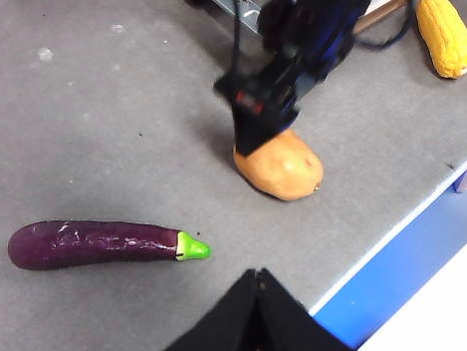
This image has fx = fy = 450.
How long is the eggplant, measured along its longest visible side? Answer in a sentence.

I'd say 6.0 in.

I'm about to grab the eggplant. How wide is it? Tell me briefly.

The eggplant: about 1.3 in.

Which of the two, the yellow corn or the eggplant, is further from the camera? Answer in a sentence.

The yellow corn is further.

